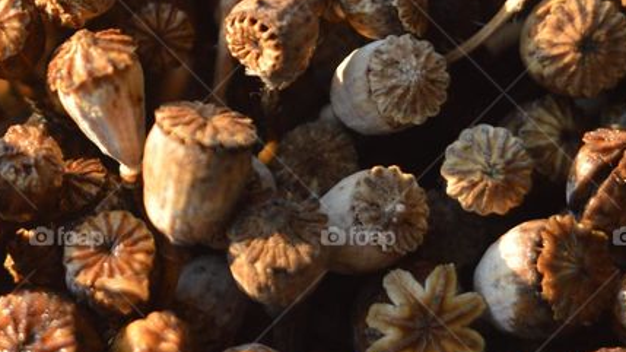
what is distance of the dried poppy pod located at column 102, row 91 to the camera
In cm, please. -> I'd estimate 24.2 cm.
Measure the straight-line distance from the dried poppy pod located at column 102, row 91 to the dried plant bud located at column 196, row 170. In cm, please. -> About 1.5 cm, straight-line.
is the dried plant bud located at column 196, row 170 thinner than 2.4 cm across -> Yes.
